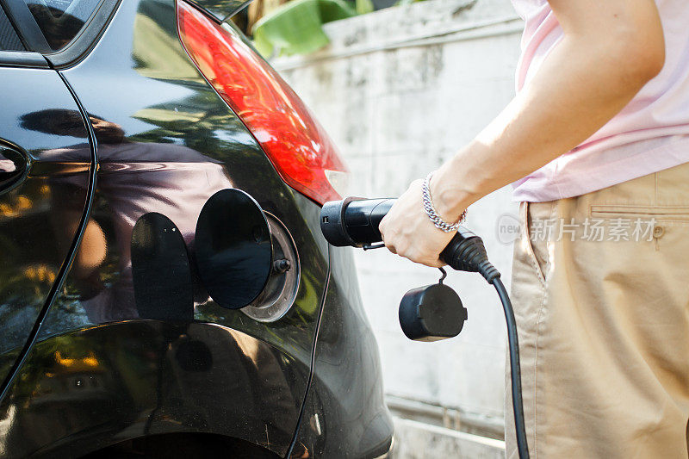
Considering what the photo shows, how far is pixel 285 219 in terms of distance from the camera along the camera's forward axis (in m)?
1.28

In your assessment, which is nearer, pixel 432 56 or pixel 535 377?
pixel 535 377

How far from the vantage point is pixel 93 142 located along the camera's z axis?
3.58ft

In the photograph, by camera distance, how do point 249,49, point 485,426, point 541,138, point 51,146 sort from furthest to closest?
point 485,426 → point 249,49 → point 51,146 → point 541,138

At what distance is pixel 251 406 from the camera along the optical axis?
119 cm

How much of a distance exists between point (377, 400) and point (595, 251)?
69 centimetres

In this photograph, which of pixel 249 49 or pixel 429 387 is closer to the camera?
pixel 249 49

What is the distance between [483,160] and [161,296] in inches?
23.9

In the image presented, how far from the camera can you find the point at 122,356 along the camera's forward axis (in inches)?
42.2

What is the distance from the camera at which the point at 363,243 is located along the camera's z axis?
3.91ft

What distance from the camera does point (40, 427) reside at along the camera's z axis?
3.29 ft

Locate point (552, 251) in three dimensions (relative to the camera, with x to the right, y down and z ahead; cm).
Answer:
(35, 4, 104)

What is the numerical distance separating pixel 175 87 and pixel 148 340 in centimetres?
50

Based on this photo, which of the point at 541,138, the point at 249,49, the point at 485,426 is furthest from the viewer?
the point at 485,426

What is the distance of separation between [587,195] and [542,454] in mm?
439

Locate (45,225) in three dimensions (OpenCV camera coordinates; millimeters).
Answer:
(-491, -7, 1026)

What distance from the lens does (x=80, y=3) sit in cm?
132

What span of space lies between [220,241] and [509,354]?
21.8 inches

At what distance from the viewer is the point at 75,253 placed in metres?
1.04

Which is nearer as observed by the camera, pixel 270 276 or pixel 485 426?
pixel 270 276

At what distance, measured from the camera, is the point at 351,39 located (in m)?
4.03

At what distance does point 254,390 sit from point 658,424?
70 centimetres

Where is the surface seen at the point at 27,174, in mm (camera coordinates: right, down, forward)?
(-518, -90, 1023)
